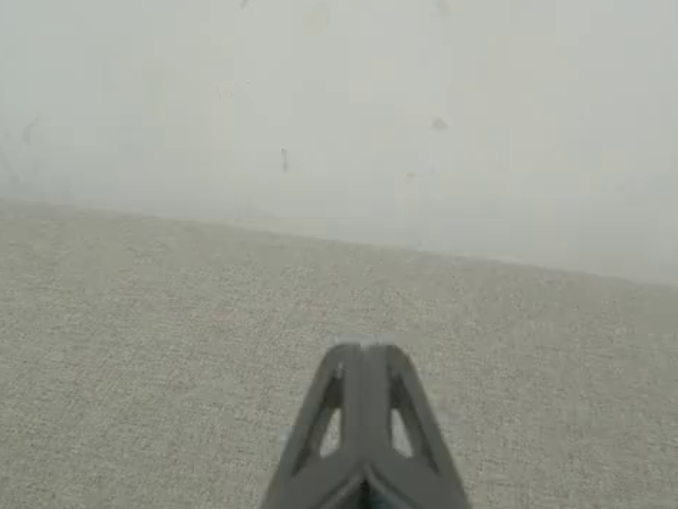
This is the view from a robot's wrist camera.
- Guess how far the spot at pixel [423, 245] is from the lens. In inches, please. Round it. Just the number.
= 25
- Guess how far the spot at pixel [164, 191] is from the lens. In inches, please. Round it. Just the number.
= 26
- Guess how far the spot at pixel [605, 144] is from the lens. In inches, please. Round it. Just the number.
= 22
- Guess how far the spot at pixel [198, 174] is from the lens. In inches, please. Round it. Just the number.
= 25
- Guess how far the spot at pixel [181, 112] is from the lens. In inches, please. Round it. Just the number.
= 24
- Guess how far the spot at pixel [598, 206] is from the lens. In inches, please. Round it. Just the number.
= 23
